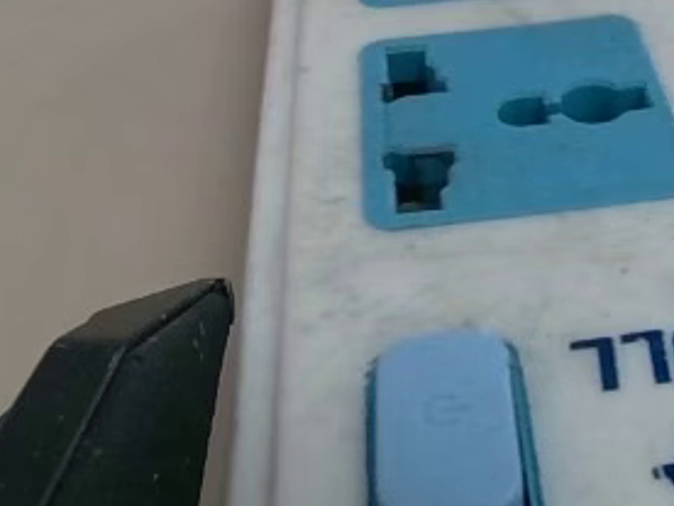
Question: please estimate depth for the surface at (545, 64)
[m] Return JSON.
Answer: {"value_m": 0.105}

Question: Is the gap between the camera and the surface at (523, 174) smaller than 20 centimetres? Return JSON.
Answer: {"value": true}

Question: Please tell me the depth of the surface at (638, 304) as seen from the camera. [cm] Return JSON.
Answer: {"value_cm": 7.9}

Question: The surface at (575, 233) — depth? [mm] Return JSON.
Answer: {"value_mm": 86}

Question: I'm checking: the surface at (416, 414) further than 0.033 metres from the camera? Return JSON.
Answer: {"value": true}

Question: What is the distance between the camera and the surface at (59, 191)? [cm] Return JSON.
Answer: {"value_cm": 14.9}

